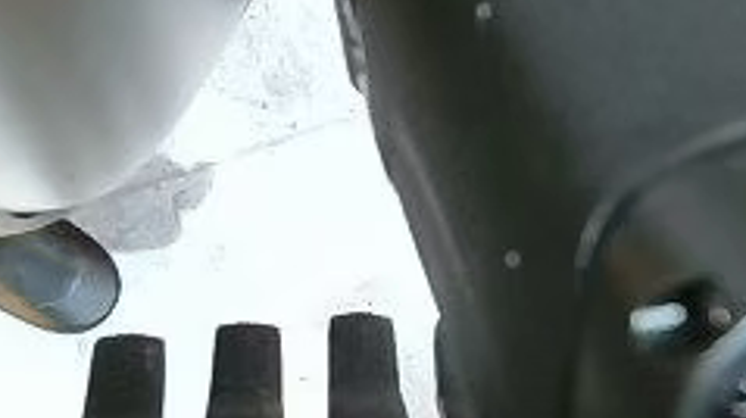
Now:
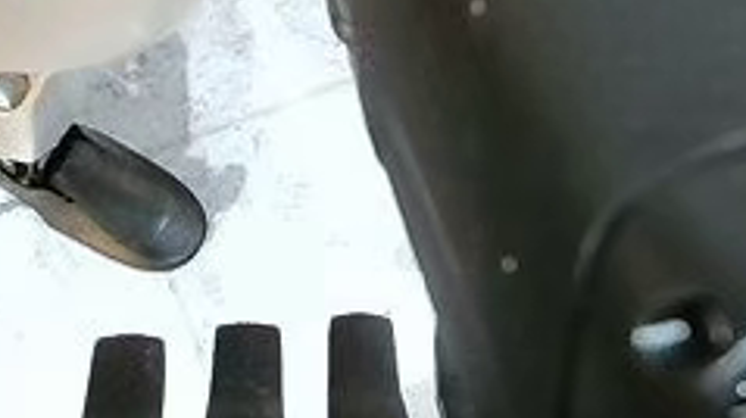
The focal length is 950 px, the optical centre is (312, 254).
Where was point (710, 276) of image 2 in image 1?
on the gripper
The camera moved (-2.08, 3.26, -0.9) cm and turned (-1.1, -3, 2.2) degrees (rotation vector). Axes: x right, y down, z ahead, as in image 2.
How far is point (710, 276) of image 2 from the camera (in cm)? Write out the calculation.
In image 1: it moves with the camera, so can't triangulate
Estimated depth ≈ 4.8 cm
